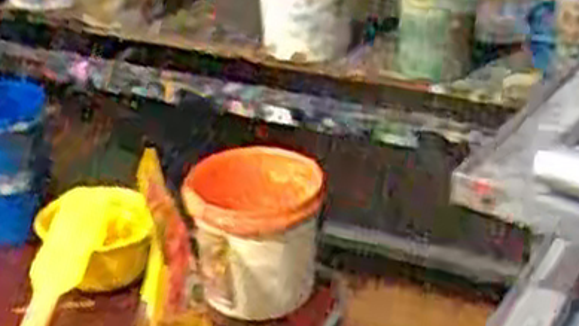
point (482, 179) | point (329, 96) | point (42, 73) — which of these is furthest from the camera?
point (42, 73)

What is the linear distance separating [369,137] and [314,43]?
129mm

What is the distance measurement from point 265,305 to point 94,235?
0.617 ft

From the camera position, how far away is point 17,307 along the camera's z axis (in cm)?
109.4

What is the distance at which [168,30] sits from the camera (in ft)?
4.707

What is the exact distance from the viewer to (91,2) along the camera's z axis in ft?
4.801

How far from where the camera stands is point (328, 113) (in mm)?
1329

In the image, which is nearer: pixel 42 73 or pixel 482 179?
pixel 482 179

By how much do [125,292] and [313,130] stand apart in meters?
0.366

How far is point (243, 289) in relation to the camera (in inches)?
42.09

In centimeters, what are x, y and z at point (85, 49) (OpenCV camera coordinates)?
(-26.0, -14.4, 145.7)

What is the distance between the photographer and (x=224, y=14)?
4.589ft

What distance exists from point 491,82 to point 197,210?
417 mm

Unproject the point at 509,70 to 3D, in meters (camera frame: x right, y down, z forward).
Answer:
(0.248, -0.104, 1.283)

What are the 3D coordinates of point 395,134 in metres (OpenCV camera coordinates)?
(0.122, -0.033, 1.314)

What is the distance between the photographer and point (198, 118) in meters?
1.387

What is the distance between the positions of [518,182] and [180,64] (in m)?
0.739

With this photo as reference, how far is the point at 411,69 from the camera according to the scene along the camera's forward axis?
1.340 meters

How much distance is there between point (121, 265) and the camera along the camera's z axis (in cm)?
109.1

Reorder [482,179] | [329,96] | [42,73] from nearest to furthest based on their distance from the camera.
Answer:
[482,179]
[329,96]
[42,73]

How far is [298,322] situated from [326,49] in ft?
1.221
